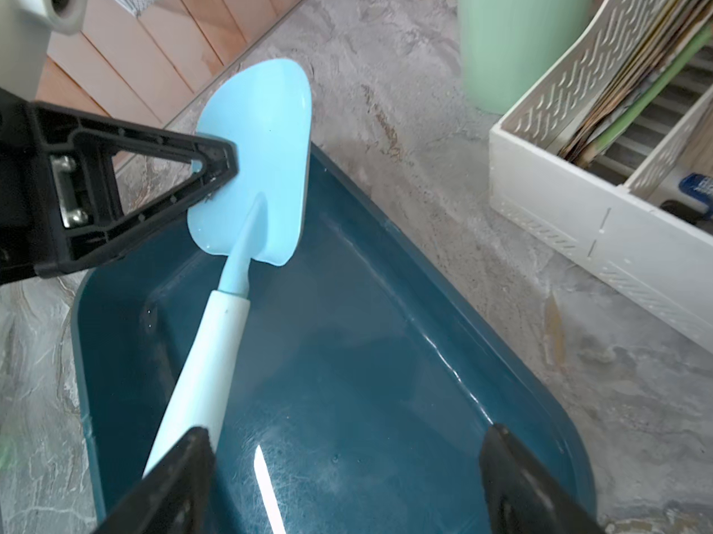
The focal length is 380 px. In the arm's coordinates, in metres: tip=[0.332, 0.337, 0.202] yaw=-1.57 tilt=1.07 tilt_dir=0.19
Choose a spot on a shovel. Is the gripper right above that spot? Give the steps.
Shovel: at (245, 225)
Where the gripper would land: (443, 478)
Gap right in the picture ≈ -0.064 m
Gap up in the picture ≈ 0.092 m
Picture right, in the arm's axes = (cos(yaw), sin(yaw)) = (cos(-1.57), sin(-1.57)) = (0.001, -1.000)
Picture up, in the arm's axes = (-sin(yaw), cos(yaw)) = (1.000, 0.001)
Move = gap right × picture right + gap up × picture up = -0.064 × (0.001, -1.000) + 0.092 × (1.000, 0.001) = (0.092, 0.064) m
Goal = tip + move = (0.332, 0.337) + (0.092, 0.064) = (0.424, 0.401) m
Length of the move = √(0.092² + 0.064²) = 0.112 m
Lined up (within 0.02 m)? 0.112 ≥ 0.02, so no
